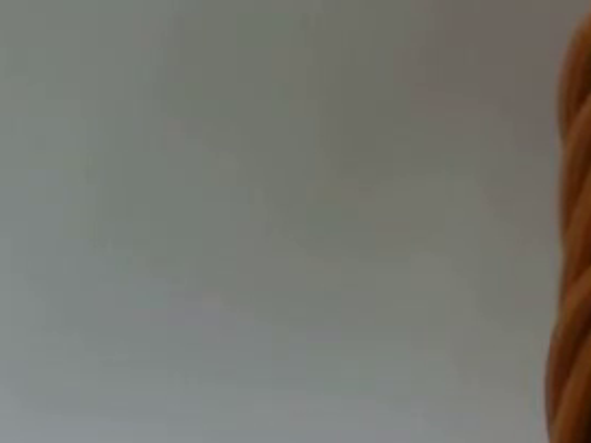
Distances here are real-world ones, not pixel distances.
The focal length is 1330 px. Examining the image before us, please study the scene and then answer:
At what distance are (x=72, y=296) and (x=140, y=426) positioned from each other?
32mm

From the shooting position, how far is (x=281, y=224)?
0.953ft

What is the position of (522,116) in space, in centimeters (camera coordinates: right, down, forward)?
(5.3, -2.5, 31.8)

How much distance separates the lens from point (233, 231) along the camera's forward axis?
285 mm

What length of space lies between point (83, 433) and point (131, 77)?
0.074 m

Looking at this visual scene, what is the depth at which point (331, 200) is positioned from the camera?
0.296 metres

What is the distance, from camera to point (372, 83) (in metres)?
0.298

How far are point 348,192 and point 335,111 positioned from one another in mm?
18

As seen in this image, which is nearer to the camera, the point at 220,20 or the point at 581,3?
the point at 220,20

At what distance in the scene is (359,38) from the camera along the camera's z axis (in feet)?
0.968

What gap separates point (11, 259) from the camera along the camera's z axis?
262 millimetres

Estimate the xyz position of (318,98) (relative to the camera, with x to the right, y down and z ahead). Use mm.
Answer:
(5, -27, 292)

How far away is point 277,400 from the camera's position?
294 millimetres

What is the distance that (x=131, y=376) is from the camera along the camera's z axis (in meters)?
0.277

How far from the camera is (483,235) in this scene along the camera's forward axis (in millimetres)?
317

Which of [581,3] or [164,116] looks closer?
[164,116]

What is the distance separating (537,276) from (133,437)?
4.20 inches

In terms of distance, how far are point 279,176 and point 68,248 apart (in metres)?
0.050

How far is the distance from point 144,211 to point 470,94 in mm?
84

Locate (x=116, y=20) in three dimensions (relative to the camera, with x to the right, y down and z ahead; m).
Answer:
(-0.036, -0.041, 0.268)
